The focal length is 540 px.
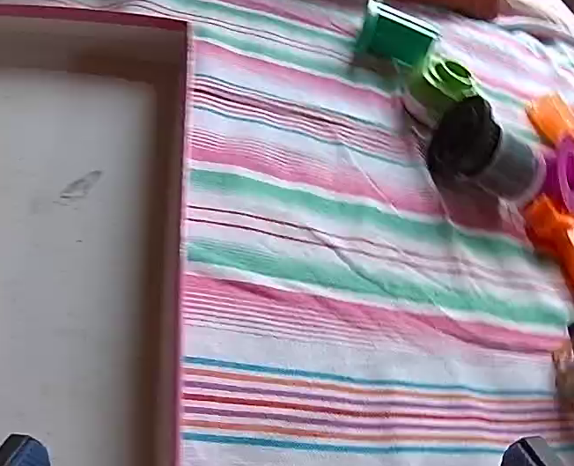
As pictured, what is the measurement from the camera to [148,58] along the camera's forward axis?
0.299 m

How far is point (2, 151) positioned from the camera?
0.235 meters

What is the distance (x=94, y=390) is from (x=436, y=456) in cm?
14.0

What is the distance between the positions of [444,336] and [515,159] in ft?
0.435

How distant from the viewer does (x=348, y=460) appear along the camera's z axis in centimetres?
19.5

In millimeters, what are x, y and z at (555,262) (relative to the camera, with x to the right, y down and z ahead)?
(177, 17, 325)

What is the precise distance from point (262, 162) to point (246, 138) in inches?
0.72

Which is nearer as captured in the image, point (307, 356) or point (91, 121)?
point (307, 356)

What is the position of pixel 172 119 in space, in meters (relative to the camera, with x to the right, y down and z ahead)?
(-0.060, -0.061, 0.278)

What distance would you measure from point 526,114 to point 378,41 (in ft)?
0.512

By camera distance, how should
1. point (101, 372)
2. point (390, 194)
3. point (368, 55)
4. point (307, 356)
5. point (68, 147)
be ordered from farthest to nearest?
1. point (368, 55)
2. point (390, 194)
3. point (68, 147)
4. point (307, 356)
5. point (101, 372)

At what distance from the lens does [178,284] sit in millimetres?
187

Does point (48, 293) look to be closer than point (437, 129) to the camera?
Yes

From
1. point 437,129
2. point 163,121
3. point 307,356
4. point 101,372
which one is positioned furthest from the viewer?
point 437,129

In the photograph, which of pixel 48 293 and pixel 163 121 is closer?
pixel 48 293

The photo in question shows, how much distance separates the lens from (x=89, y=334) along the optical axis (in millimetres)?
194

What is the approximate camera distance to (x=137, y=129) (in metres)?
0.268

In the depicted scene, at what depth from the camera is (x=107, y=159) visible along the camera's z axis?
0.819 feet

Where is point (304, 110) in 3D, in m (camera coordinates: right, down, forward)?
(0.011, -0.076, 0.328)

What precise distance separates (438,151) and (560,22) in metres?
0.473

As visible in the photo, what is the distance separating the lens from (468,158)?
308 mm

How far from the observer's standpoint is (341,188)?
0.296 metres

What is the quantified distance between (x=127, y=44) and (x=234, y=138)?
0.088m
